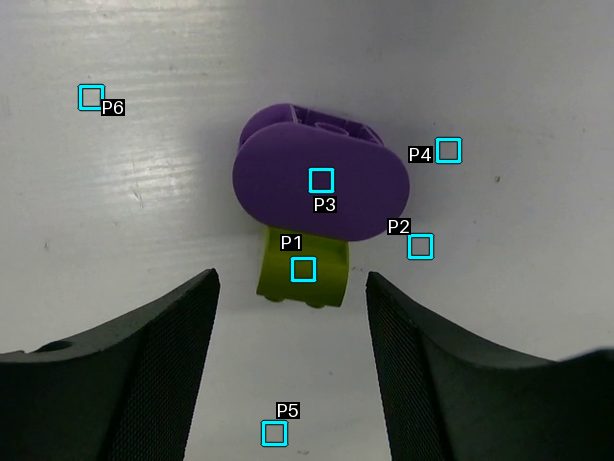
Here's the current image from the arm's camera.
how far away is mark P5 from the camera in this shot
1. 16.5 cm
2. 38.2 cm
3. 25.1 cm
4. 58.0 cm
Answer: 3
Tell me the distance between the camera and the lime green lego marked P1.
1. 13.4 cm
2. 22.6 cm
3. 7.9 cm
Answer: 1
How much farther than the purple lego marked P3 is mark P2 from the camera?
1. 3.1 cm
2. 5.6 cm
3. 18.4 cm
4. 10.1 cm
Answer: 2
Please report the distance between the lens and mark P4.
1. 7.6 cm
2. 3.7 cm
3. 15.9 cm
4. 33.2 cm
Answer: 3
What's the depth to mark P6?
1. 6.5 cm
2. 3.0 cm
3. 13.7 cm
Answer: 3
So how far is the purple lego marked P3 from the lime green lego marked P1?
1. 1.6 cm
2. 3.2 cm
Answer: 2
